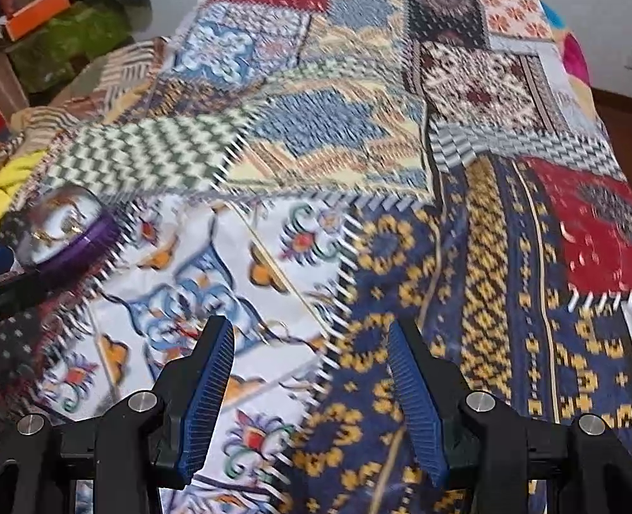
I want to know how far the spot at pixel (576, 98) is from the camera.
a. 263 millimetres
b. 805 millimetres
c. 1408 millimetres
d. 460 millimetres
d. 460 millimetres
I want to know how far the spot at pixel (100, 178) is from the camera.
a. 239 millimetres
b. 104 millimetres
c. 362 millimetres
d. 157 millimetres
c. 362 millimetres
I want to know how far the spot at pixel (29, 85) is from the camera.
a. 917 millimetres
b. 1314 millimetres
b. 1314 millimetres
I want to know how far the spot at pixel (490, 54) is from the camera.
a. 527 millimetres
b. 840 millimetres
a. 527 millimetres
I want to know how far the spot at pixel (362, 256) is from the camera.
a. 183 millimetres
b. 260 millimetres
b. 260 millimetres
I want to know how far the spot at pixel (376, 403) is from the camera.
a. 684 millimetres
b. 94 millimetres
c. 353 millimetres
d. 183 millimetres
d. 183 millimetres
